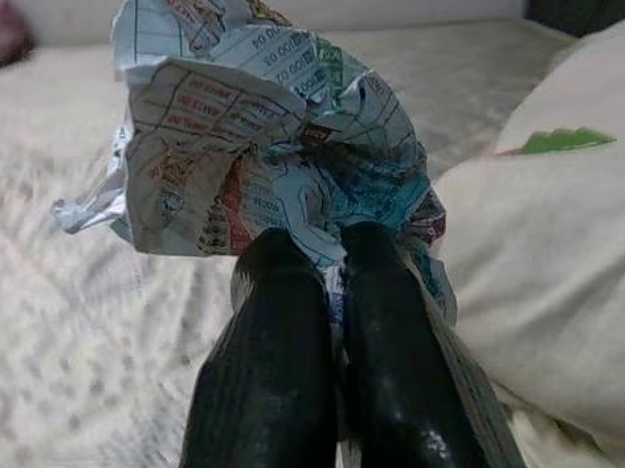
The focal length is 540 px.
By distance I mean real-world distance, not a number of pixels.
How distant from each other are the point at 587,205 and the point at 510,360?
0.239 ft

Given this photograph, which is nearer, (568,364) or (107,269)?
(568,364)

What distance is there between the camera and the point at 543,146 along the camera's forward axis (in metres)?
0.271

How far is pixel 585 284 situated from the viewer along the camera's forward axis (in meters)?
0.219

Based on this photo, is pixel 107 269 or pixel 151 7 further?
pixel 107 269

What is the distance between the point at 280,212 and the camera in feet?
0.345

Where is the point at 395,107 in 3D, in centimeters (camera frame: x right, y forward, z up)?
(1.6, 10.4, 2.4)

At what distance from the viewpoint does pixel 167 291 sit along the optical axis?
38.2 centimetres

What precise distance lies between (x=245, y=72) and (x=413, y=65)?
94.4 cm

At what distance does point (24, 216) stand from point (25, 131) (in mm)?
296

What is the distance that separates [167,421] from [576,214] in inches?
8.62

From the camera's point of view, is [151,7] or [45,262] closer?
[151,7]

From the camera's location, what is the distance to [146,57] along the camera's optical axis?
3.17 inches

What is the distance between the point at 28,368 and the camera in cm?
31.7

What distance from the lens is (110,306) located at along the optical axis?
1.212 feet

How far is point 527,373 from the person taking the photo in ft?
0.772

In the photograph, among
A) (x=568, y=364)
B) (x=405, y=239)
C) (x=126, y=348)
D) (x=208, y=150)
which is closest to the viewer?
(x=208, y=150)

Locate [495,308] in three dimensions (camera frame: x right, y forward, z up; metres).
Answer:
(0.079, 0.238, -0.032)

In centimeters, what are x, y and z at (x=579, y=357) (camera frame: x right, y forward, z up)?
(10.5, 21.9, -4.9)

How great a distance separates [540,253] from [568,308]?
25 mm

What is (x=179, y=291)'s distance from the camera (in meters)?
0.382

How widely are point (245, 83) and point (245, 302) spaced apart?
0.037 metres

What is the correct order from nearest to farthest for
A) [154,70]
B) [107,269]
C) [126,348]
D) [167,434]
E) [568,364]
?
[154,70] < [568,364] < [167,434] < [126,348] < [107,269]
